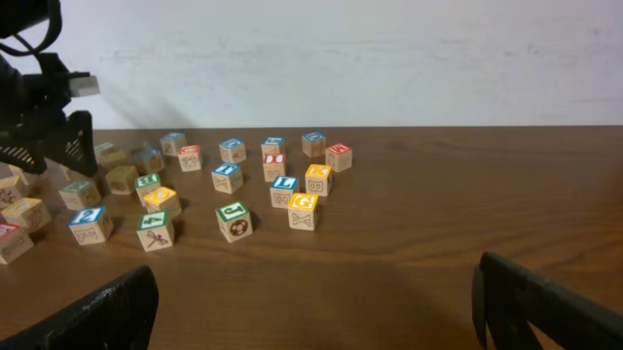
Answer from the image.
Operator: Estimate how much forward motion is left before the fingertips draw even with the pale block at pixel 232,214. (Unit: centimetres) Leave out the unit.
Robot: 22.3
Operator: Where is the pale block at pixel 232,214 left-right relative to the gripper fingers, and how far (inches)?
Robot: left 3.3
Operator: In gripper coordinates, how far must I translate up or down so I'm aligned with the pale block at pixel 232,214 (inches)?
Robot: down 4.4
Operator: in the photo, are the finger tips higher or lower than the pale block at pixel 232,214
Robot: lower
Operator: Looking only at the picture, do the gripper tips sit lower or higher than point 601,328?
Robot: higher
